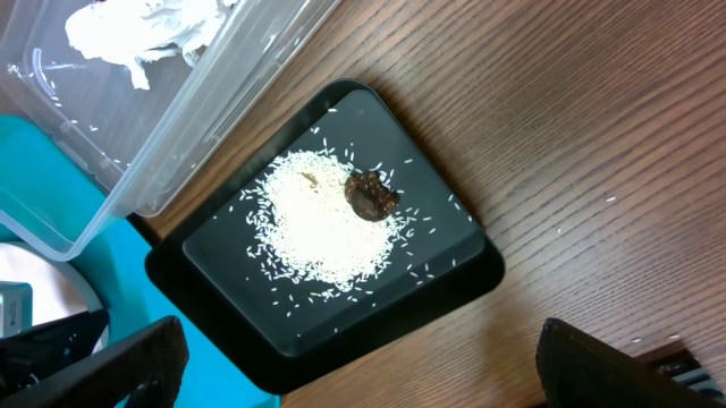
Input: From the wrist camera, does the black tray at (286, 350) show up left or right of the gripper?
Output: left
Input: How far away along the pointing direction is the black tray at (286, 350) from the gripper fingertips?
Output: 8.4 inches
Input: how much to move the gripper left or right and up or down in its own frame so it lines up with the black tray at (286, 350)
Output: 3.1 inches to the left, 9.1 inches down
